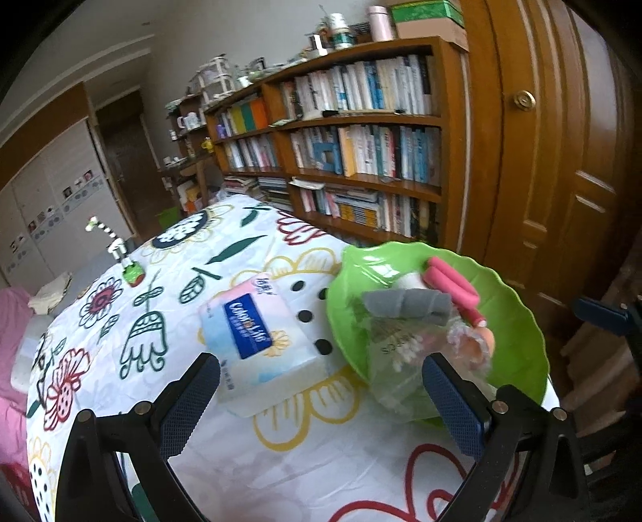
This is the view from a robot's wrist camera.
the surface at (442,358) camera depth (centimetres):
9.9
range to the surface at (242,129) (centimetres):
131.3
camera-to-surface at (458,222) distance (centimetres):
85.3
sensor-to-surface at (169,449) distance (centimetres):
5.7
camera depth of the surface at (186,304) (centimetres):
31.6
